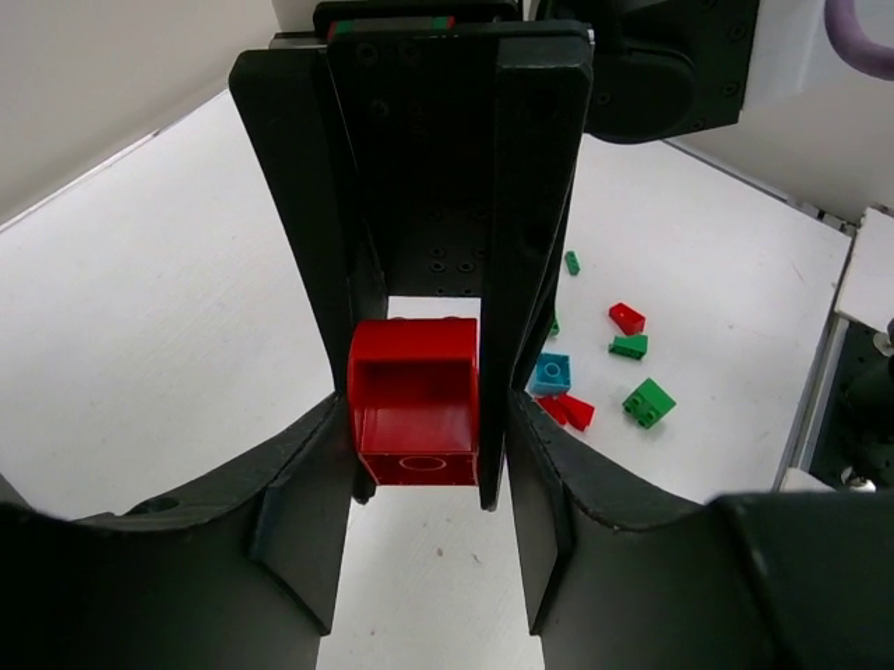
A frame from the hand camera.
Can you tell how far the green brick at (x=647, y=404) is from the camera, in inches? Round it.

The green brick at (x=647, y=404) sits about 18 inches away.

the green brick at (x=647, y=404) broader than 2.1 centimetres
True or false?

True.

